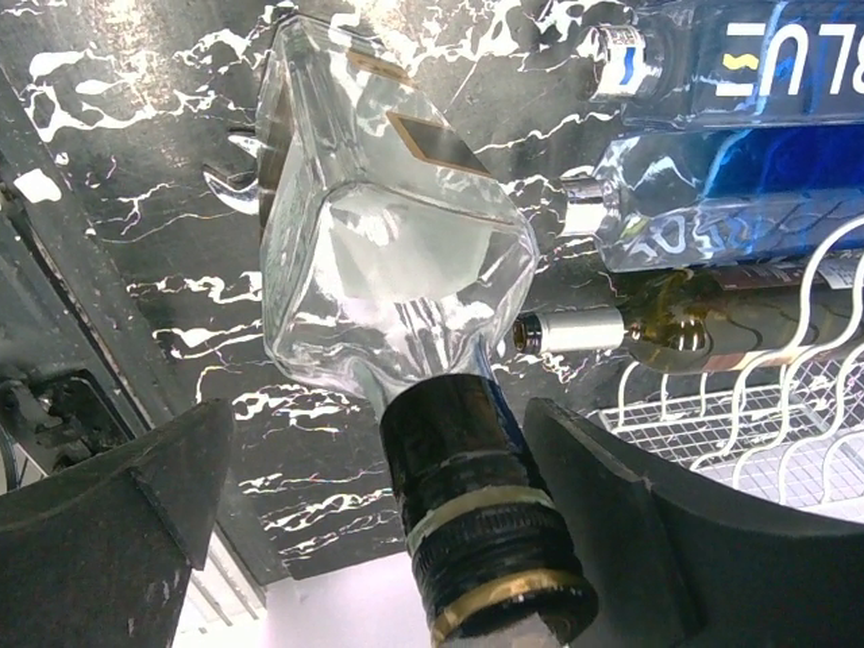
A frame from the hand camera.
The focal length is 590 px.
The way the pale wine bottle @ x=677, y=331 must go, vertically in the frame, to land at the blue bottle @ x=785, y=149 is up.
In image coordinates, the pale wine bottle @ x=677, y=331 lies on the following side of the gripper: right.
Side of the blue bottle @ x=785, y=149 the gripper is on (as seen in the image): left
